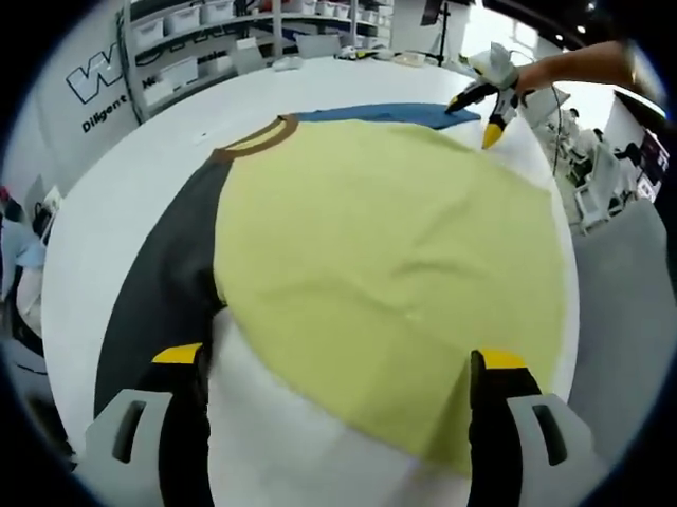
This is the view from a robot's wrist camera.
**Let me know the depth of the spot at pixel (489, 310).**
~13.8 cm.

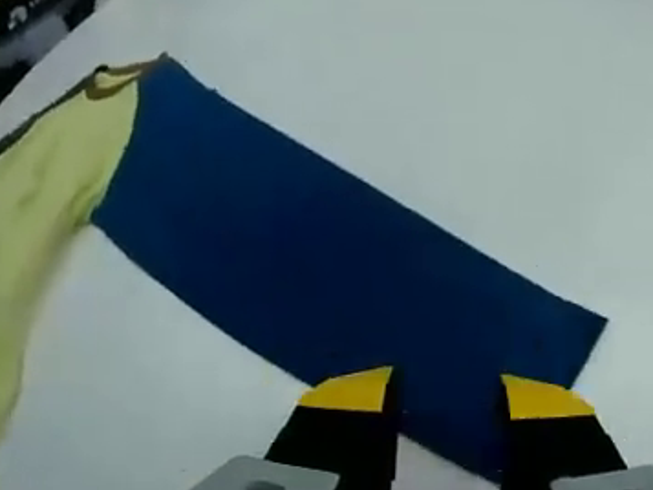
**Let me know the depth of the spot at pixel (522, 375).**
~14.1 cm.

